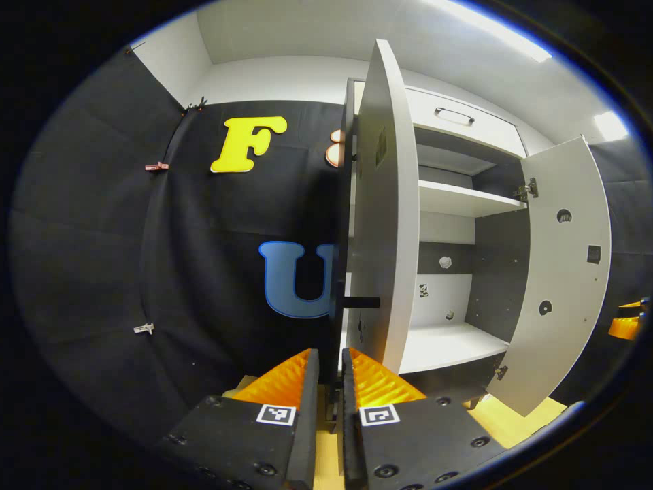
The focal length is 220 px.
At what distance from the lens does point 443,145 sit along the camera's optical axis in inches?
6.63

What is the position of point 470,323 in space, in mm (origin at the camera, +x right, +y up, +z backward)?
(194, -120, -229)

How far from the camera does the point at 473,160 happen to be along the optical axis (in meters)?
0.194

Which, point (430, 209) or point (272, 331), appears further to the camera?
point (272, 331)

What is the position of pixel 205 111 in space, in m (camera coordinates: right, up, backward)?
(-0.232, 0.291, -0.294)

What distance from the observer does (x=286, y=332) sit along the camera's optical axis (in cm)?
28.4

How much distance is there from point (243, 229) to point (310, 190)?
0.365 ft

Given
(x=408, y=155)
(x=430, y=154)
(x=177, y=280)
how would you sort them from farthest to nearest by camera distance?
(x=177, y=280), (x=430, y=154), (x=408, y=155)

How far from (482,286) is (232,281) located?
33.3 centimetres

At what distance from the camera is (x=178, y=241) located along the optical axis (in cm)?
26.5

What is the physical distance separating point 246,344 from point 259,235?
0.599 ft

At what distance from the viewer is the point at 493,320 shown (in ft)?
0.612

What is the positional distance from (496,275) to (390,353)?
0.634ft

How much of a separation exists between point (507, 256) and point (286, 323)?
0.301 meters

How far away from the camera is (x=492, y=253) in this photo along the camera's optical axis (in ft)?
0.678

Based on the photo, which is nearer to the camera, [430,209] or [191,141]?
[430,209]

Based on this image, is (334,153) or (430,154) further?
(334,153)

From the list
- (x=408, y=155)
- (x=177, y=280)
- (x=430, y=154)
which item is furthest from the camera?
(x=177, y=280)

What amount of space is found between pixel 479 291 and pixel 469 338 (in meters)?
0.072

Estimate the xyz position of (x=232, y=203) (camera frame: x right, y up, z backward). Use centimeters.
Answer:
(-13.3, 6.8, -28.5)

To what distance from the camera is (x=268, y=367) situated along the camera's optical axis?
275 millimetres

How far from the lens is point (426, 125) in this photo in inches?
5.66

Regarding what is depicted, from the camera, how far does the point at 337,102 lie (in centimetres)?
32.3
